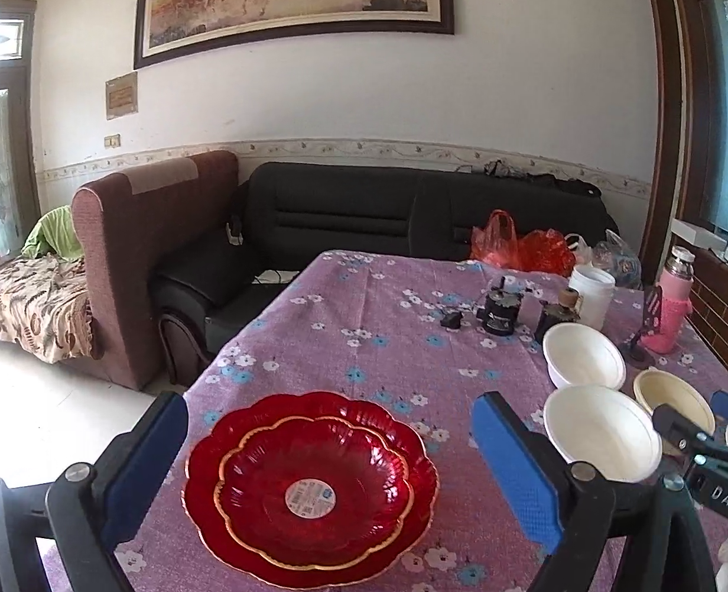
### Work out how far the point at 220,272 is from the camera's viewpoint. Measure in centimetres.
~139.0cm

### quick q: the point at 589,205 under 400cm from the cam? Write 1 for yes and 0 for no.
1

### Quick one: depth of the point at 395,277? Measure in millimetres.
~741mm

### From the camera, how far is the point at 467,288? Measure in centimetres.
~70.5cm

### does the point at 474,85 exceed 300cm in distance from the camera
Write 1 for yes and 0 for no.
0

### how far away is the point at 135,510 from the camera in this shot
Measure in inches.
~2.5in

